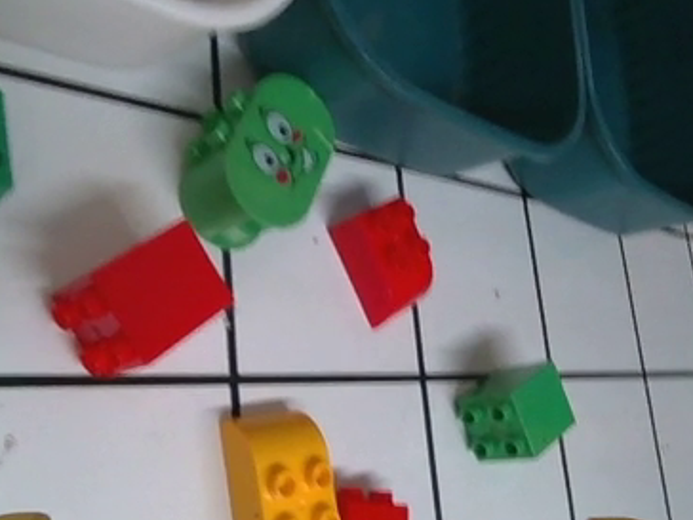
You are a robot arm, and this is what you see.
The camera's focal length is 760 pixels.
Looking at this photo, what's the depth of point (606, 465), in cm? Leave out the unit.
41.6

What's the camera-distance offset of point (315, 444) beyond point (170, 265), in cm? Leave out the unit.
3.6

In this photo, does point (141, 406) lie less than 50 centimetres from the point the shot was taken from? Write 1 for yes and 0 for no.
1

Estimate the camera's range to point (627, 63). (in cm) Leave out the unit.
52.6

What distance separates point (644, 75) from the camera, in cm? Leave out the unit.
51.6

